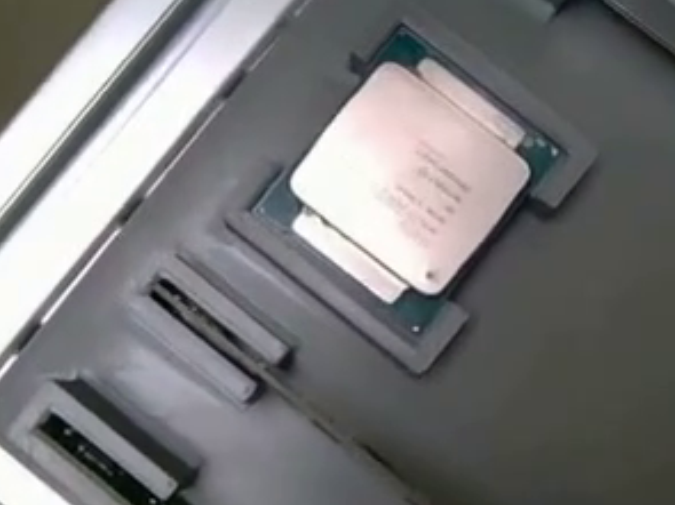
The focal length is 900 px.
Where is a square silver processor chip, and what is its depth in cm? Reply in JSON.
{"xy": [406, 174], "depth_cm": 19.7}
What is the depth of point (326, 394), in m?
0.209
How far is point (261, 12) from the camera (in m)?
0.220
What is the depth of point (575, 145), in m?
0.199
